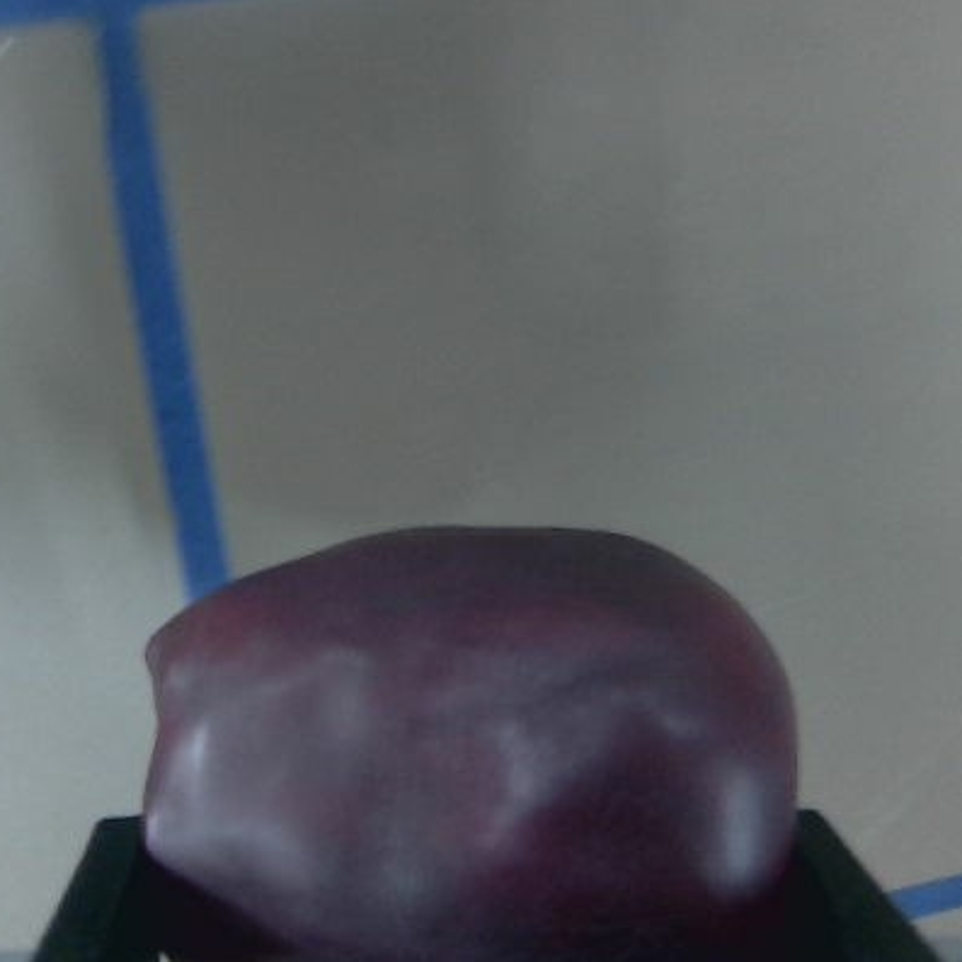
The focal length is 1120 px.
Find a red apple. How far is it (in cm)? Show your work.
Pixel: (473, 769)
Endpoints: (149, 776), (793, 776)
Size in pixels = 793 - 149 = 644 px
Actual size ≈ 7.8 cm
Distance from the camera = focal length · actual size / size in pixels = 1120 · 7.8 / 644 = 13.6 cm
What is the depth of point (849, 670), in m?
0.259
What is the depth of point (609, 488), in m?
0.240
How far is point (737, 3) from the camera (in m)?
0.218
